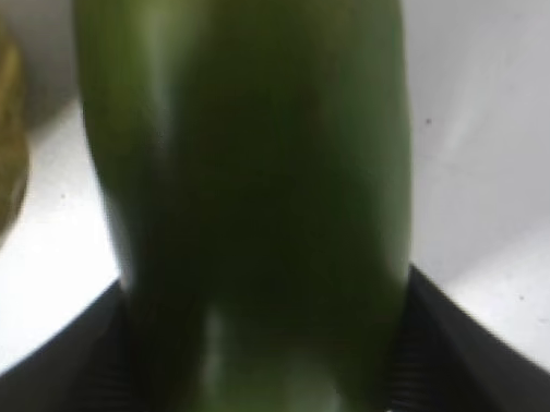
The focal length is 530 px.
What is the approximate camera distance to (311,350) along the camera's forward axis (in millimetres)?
85

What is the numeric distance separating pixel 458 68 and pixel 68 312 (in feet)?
0.363

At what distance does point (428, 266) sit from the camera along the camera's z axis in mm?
125

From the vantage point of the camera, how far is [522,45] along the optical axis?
0.096 metres

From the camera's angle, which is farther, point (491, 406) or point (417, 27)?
point (417, 27)

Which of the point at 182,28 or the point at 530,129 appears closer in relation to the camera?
the point at 182,28

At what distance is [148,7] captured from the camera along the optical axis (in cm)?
6.7

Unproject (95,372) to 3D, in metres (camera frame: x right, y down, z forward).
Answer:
(-0.026, 0.024, 0.080)

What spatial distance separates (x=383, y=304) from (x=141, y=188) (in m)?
0.043

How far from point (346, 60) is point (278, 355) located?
0.150 ft

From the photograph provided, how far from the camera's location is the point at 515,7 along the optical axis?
93 millimetres

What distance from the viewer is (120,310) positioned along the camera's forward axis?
0.314ft

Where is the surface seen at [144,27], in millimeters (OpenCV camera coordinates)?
(-17, -23, 68)

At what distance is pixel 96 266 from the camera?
13.1 cm

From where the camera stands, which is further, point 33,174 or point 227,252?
point 33,174

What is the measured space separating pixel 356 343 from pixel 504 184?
0.049m

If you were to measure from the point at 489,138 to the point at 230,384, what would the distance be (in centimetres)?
6.8

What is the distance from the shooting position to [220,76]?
0.067 m

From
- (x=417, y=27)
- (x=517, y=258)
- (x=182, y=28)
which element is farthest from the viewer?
(x=517, y=258)

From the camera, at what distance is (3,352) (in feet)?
0.498

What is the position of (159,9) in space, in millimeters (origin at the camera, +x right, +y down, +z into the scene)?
(-14, -25, 66)

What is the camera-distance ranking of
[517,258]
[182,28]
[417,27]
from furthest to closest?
1. [517,258]
2. [417,27]
3. [182,28]
